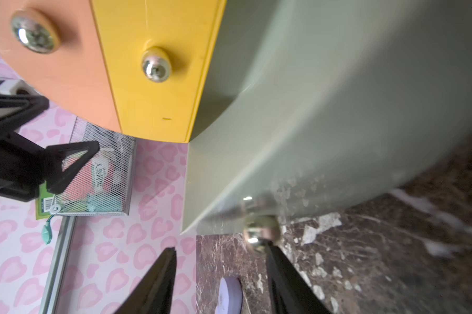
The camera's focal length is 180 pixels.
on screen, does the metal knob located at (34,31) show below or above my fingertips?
Above.

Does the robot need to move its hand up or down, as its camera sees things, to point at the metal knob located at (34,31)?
Up.

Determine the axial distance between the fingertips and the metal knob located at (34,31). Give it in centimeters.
3.8 centimeters.

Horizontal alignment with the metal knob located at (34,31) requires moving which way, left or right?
Left.

